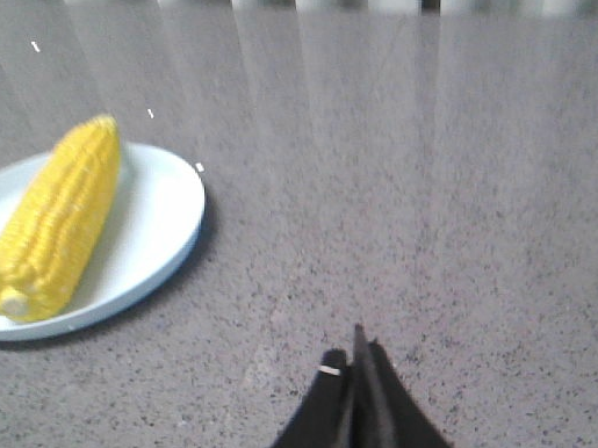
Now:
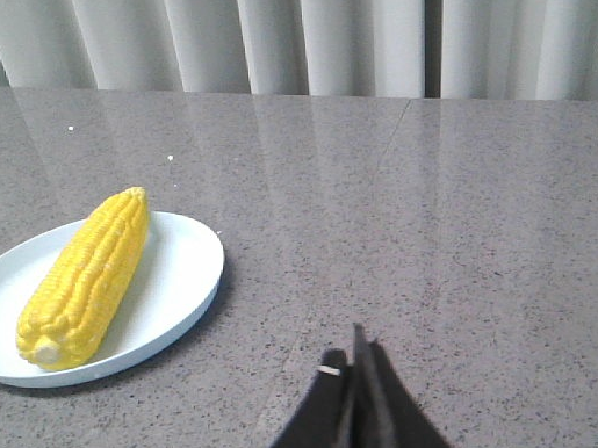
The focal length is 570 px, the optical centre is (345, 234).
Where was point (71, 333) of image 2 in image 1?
[39, 283]
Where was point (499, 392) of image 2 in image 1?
[500, 345]
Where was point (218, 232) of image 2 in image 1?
[198, 167]
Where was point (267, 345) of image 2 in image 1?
[253, 294]
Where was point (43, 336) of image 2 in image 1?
[8, 286]
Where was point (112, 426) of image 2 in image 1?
[89, 382]
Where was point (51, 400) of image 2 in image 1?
[23, 354]
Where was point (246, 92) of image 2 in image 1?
[227, 5]
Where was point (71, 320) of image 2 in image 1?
[38, 270]
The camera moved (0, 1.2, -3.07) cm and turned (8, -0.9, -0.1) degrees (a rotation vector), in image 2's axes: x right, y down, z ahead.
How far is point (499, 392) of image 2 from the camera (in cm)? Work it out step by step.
Match in image 1: (500, 345)
Lens distortion: small
Corrected for the turn = (500, 345) rotated by (-8, 0.9, 0.1) degrees = (516, 431)
Parallax in y = 431 − 392 = 39 px
Pixels from centre = 431 − 234 = 197 px
Depth = (focal length × move down − pixels from centre × move ahead) / parallax = (570 × 1.2 − 197 × (-3.07)) / 39 = (684 − (-604.79)) / 39 = 1288.79 / 39 = 33.0 cm
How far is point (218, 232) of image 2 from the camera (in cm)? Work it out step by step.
Match in image 1: (198, 167)
Lens distortion: small
Corrected for the turn = (198, 167) rotated by (-8, 0.9, 0.1) degrees = (209, 247)
Parallax in y = 247 − 232 = 15 px
Pixels from centre = 247 − 234 = 13 px
Depth = (focal length × move down − pixels from centre × move ahead) / parallax = (570 × 1.2 − 13 × (-3.07)) / 15 = (684 − (-39.91)) / 15 = 723.91 / 15 = 48.3 cm
